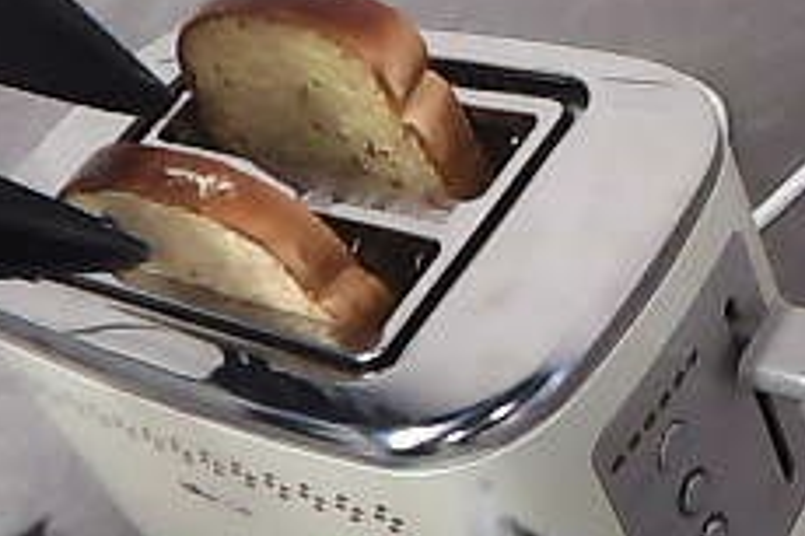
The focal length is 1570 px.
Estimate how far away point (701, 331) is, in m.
0.426
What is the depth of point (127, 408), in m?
0.477
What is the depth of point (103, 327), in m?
0.480
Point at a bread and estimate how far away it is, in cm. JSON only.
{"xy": [225, 232], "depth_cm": 43.0}
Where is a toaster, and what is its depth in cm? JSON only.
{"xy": [589, 373], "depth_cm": 39.5}
